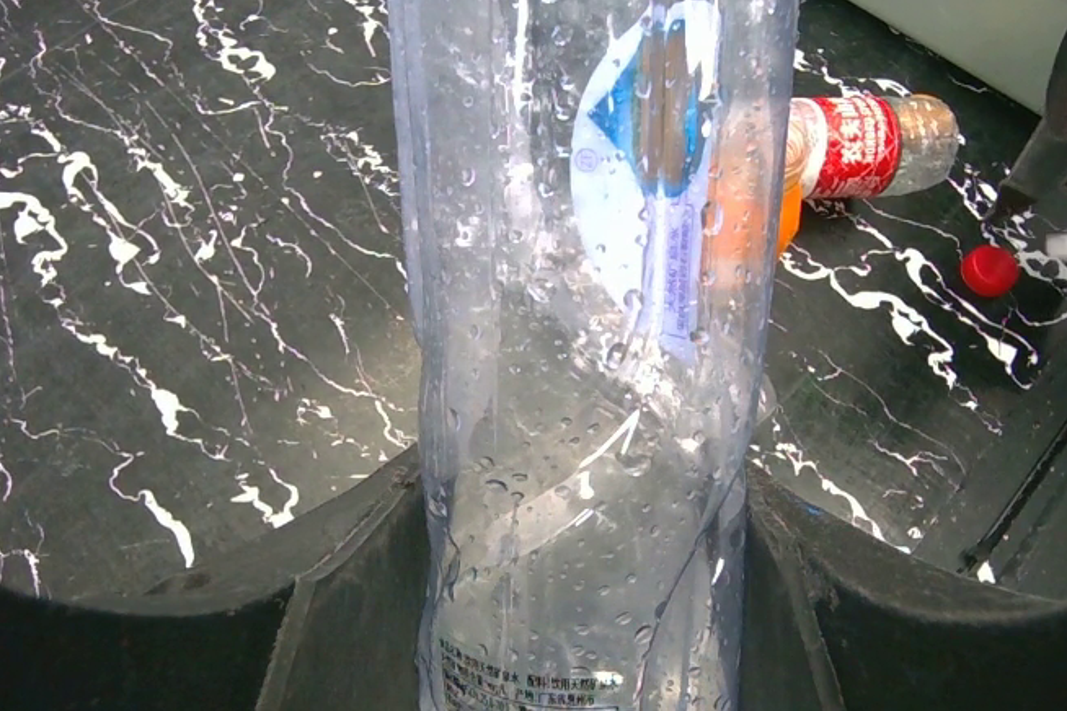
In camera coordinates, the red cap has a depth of 440 mm.
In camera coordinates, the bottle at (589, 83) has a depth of 88 mm.
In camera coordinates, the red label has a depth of 415 mm.
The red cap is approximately 33 mm in width.
